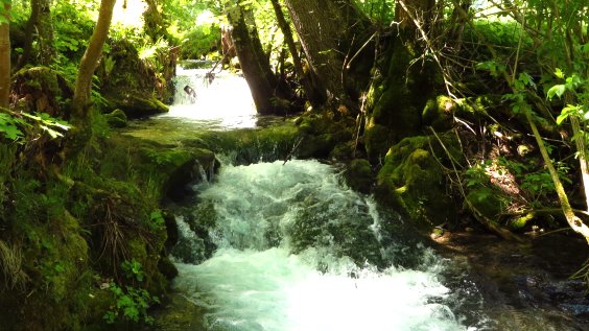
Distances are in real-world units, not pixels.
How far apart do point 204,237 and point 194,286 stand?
1.06 meters

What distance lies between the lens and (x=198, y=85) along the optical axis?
42.1ft

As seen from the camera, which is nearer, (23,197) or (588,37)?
(23,197)

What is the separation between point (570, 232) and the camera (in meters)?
6.00

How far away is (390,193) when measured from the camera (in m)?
6.71

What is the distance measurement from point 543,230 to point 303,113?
18.1 ft

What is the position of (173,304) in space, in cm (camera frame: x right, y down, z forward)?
(-118, 135, 453)

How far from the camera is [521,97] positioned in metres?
4.77

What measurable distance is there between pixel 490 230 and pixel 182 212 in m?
4.11

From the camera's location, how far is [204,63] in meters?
17.5

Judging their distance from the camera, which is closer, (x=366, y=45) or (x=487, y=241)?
(x=487, y=241)

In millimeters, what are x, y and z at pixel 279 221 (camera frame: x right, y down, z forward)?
(-211, 772, 6380)

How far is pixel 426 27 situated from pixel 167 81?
22.8 ft

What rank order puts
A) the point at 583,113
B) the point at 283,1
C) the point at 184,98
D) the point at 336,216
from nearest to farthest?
the point at 583,113, the point at 336,216, the point at 283,1, the point at 184,98

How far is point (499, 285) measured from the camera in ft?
16.4

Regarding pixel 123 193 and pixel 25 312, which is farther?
pixel 123 193

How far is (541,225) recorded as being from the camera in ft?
20.3

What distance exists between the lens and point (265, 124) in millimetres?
9646

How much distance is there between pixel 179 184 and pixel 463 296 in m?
4.03

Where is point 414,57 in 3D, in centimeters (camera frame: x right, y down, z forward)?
(198, -179, 765)

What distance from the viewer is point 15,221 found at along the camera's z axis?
3479 mm

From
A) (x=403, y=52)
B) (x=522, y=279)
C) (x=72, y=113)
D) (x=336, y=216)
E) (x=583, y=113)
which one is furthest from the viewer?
(x=403, y=52)

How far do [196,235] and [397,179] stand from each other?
299 centimetres
